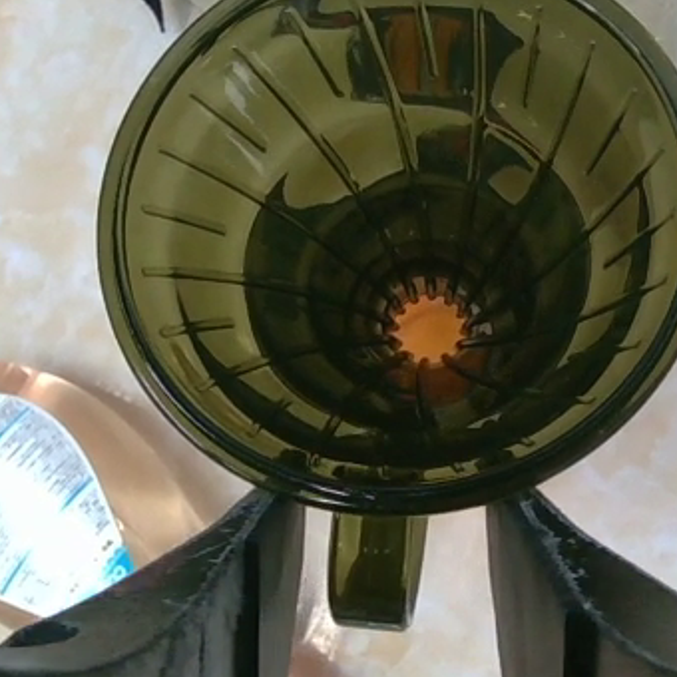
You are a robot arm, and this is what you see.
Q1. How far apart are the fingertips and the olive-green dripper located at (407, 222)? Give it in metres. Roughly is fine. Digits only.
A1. 0.07

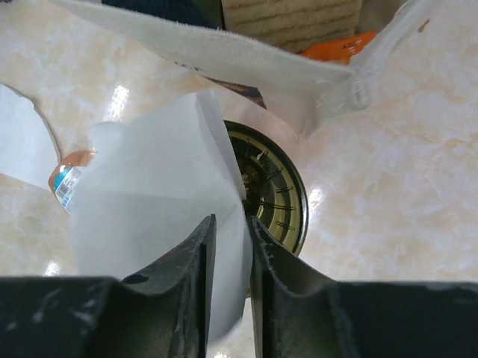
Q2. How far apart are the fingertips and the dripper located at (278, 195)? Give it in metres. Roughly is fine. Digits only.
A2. 0.04

